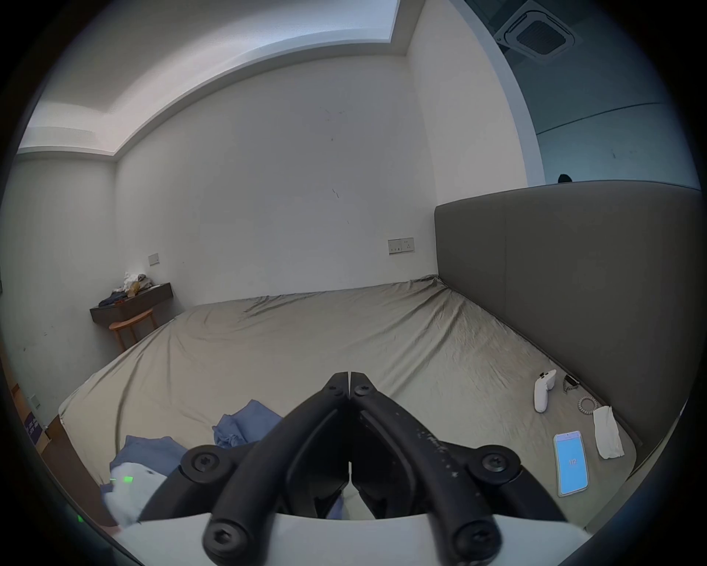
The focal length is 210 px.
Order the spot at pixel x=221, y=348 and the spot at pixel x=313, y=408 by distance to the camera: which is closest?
The spot at pixel x=313, y=408 sits closer.
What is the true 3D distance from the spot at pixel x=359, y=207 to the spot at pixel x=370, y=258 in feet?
Roughly 1.1 ft in a straight line.
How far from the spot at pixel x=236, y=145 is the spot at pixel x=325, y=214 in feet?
approx 2.9 ft
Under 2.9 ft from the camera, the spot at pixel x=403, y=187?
nope
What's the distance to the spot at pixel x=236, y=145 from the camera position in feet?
Its depth is about 3.8 ft.
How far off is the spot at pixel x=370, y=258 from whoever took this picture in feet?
Somewhere near 4.5 ft.
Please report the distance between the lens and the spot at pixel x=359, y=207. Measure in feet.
4.3 ft, roughly.
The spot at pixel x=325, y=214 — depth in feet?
Roughly 4.3 ft.
